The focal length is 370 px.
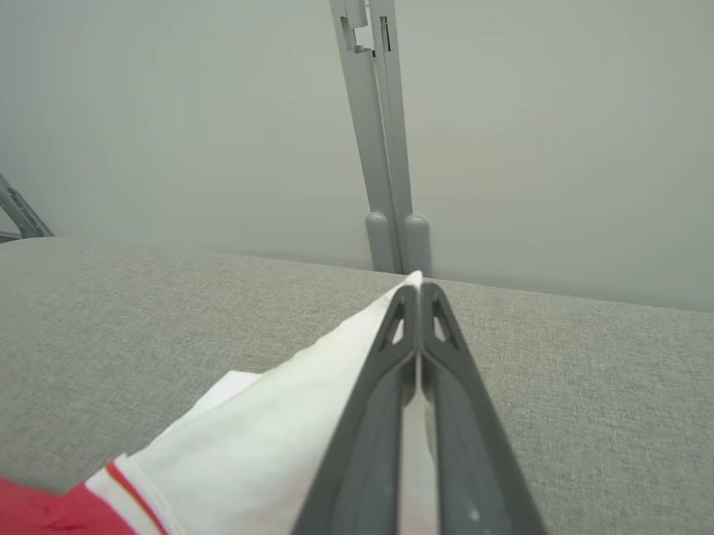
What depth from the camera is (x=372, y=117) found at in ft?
1.626

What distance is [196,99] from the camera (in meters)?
0.587

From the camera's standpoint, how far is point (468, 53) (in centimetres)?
39.6

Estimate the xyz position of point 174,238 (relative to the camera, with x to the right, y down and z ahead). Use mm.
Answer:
(-397, -65, 858)

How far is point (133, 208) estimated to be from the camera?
2.796 feet

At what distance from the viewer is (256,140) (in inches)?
23.52

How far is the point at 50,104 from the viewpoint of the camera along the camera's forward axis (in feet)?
2.373

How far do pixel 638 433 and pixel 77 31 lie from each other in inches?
32.60

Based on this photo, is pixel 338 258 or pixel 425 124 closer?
pixel 425 124

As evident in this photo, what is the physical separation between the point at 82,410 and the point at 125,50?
22.28 inches

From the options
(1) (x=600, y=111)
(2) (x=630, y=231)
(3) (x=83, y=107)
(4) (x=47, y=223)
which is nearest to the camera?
(1) (x=600, y=111)

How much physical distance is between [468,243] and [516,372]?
15.25 inches

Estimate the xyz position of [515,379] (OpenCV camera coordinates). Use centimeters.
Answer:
(9.0, 6.4, 20.1)

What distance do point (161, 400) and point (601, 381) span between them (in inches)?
10.00

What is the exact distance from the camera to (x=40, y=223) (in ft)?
3.432

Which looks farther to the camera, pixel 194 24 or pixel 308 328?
pixel 194 24

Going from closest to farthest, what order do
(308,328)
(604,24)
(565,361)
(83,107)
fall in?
1. (565,361)
2. (308,328)
3. (604,24)
4. (83,107)

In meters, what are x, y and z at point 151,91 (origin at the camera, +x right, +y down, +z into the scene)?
(-0.322, -0.278, 0.609)

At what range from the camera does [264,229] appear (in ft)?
2.395

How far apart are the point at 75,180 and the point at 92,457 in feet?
2.839

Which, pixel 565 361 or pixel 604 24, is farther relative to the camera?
pixel 604 24

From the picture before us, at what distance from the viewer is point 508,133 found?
43.4 cm

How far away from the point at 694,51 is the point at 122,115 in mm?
819
